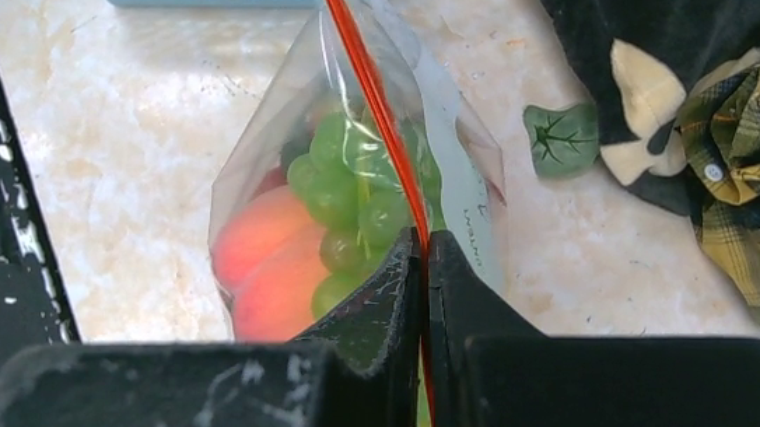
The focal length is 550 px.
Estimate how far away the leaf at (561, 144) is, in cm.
44.2
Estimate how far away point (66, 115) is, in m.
0.366
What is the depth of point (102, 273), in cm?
34.4
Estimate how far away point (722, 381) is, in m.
0.032
